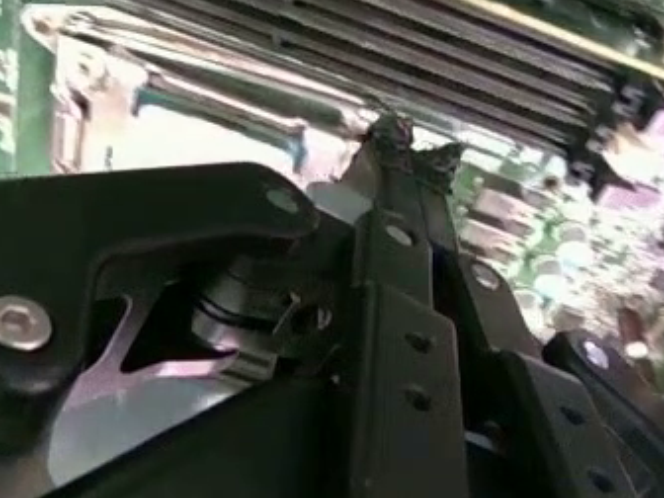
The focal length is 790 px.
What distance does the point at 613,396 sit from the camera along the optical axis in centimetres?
11.1

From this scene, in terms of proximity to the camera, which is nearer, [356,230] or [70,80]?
[356,230]

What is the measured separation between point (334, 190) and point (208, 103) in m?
0.064

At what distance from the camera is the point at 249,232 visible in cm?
10.3

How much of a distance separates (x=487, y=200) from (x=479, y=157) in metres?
0.011

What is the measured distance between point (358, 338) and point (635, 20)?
0.331 feet

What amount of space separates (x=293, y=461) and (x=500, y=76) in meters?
0.117

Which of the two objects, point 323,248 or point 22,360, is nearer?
point 22,360

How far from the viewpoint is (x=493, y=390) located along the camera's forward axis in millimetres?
99

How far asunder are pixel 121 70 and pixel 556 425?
13.3 cm

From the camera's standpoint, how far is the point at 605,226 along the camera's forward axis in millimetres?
196

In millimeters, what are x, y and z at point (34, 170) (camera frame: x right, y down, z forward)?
(-82, -21, 214)

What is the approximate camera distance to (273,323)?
110 mm

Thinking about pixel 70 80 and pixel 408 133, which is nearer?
pixel 408 133

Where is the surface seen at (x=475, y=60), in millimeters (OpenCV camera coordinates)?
(31, -40, 167)

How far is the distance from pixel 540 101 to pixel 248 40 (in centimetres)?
6.6

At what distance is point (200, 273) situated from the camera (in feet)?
0.347

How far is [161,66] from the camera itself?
182 millimetres

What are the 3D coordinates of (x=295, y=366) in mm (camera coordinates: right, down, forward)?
(-5, 16, 106)

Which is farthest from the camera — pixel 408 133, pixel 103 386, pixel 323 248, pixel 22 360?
pixel 408 133

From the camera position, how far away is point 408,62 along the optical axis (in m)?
0.174

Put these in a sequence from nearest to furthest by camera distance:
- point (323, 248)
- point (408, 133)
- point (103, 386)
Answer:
point (103, 386)
point (323, 248)
point (408, 133)

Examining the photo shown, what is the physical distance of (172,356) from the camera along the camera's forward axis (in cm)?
10.4
